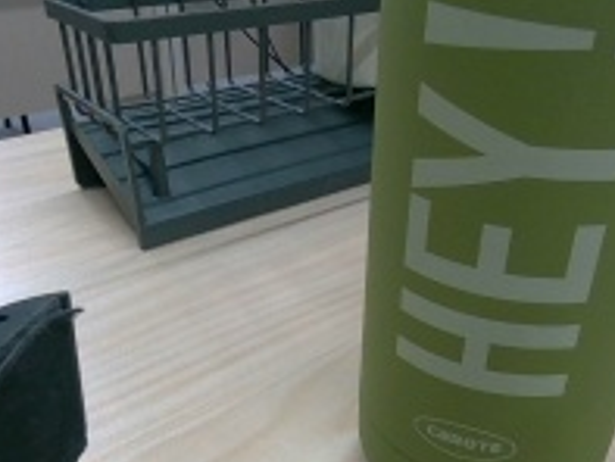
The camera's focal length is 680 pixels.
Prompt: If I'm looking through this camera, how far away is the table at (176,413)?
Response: 22.0 cm.

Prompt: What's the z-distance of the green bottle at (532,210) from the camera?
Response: Looks like 12.6 cm.

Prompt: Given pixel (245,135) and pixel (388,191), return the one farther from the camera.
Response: I'd go with pixel (245,135).

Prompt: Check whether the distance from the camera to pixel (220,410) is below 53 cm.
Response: yes

